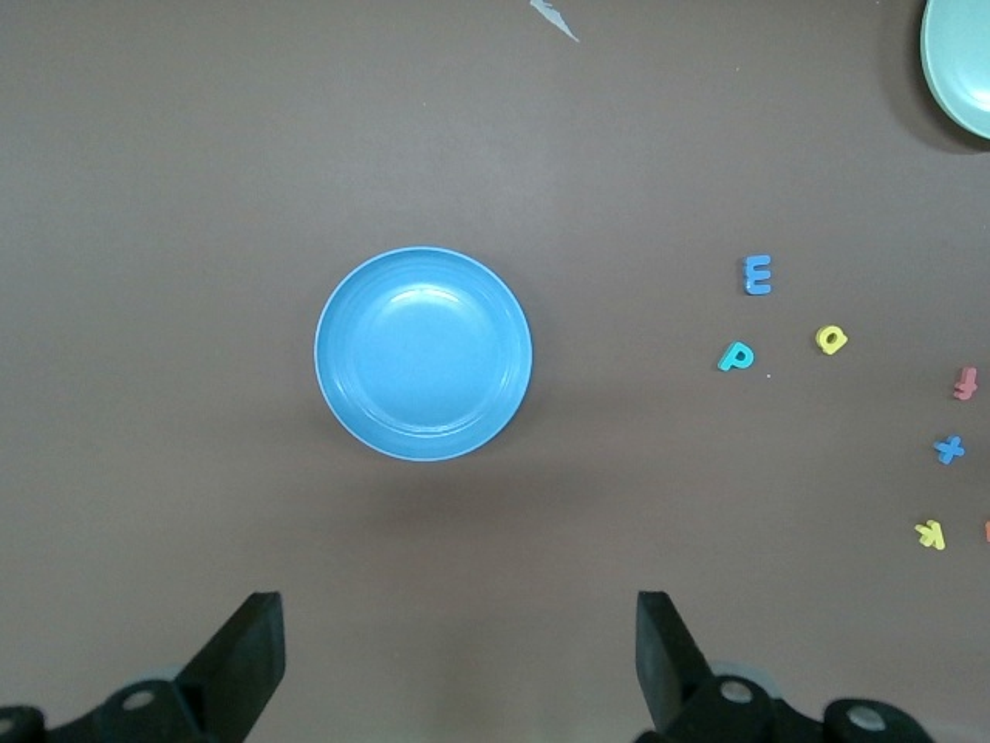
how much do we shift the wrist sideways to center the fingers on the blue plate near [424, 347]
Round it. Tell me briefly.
Maybe 0.06 metres to the left.

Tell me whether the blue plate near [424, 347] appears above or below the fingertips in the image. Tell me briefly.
In the image, the blue plate near [424, 347] is above the fingertips.

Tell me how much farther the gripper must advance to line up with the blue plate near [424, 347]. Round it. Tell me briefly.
About 0.41 metres, forward only.

